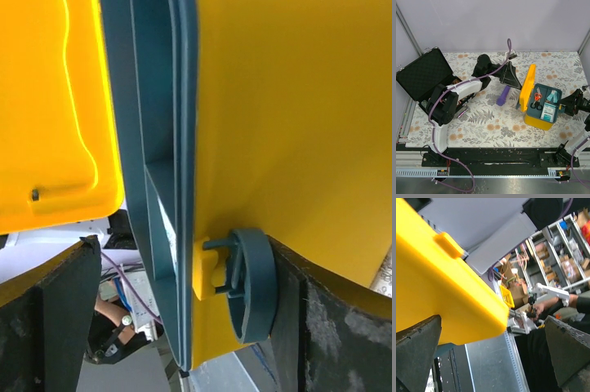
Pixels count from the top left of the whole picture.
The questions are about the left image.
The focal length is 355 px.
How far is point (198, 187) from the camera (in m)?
0.129
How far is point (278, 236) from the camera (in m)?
0.156
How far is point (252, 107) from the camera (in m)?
0.118
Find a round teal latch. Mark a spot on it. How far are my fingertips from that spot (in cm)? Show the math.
Where the fingertips would meet: at (177, 243), depth ~ 14.9 cm
Round teal latch: at (251, 282), depth ~ 11.9 cm
Forward = object depth - fingertip depth = 11.9 - 14.9 = -3.0 cm
Right of the fingertips ~ 2.5 cm
Down from the fingertips ~ 0.9 cm
Straight-line distance = sqrt(forward**2 + right**2 + down**2) = sqrt((-3.0)**2 + 2.5**2 + 0.9**2) = 4.0 cm
